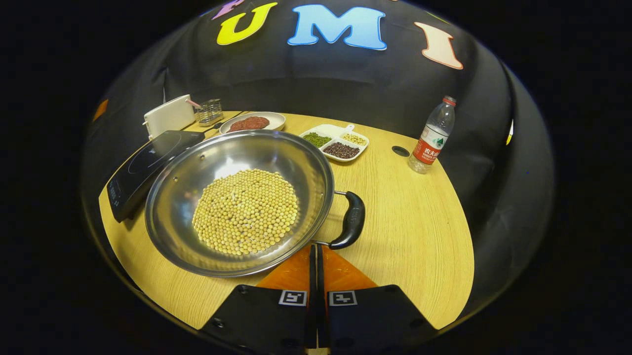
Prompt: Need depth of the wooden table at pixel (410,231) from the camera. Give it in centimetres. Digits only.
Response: 21.8

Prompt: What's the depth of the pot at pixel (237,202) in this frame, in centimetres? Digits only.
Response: 22.3

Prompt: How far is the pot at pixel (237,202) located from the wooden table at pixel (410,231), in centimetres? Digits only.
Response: 28.5

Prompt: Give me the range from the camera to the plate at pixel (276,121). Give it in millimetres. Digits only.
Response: 483

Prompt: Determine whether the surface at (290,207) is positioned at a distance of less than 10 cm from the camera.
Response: No

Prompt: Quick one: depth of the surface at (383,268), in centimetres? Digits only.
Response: 17.2

